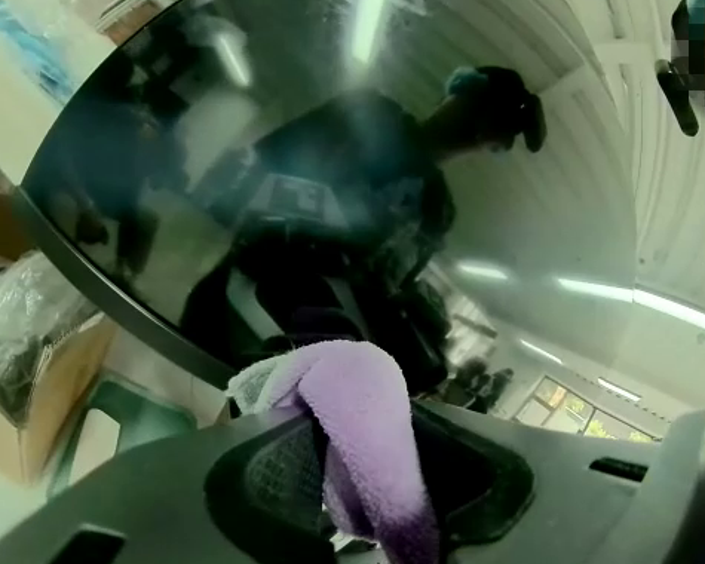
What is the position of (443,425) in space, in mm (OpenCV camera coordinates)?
(31, 50, 66)

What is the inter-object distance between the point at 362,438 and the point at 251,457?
3.8 centimetres

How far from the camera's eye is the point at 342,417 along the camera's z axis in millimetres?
73

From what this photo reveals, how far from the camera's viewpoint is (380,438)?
7.0 cm

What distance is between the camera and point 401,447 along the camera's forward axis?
7.0cm

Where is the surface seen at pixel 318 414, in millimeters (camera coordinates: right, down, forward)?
(-13, 50, 76)

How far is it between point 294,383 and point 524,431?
0.084 m

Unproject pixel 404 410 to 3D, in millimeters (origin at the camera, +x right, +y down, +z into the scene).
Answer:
(20, 50, 78)

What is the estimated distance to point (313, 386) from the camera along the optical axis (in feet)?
0.262

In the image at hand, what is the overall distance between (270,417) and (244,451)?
0.023 m

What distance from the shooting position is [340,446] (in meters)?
0.071

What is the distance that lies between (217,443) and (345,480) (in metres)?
0.054

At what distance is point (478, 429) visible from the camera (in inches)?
2.22

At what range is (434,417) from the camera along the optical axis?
0.073 metres

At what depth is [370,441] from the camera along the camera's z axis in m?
0.069

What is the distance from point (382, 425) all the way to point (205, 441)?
5.8 cm

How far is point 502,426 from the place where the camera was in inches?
2.14
